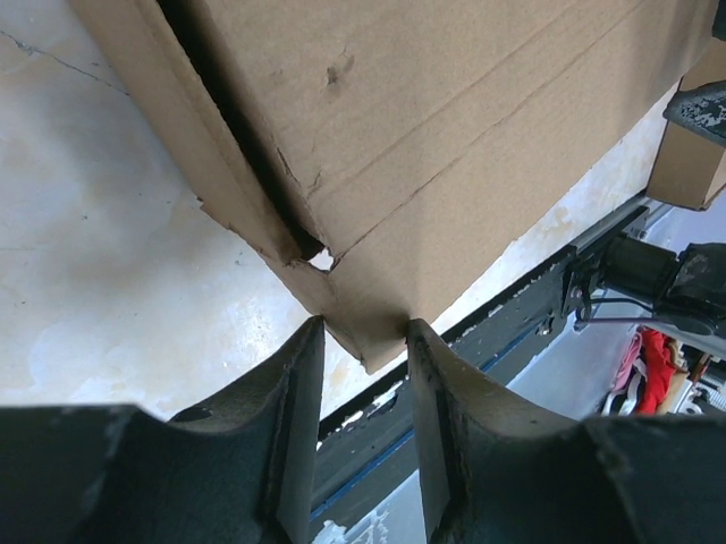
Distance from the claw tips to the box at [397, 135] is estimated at 3 inches.
